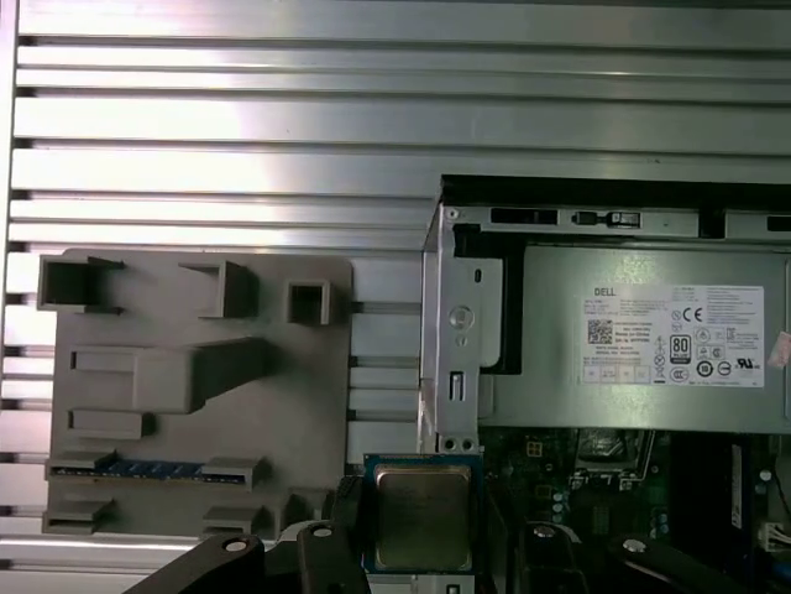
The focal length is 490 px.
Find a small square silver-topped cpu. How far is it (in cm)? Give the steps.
Location: (424, 526)
Opposite edges: (423, 465), (423, 569)
Size in the image = 569 - 465 = 104 px
True size ≈ 3.0 cm
Distance from the camera = focal length · true size / size in the image = 490 · 3.0 / 104 = 14.1 cm
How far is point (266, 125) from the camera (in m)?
0.369
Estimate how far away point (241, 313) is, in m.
0.349
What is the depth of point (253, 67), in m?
0.371
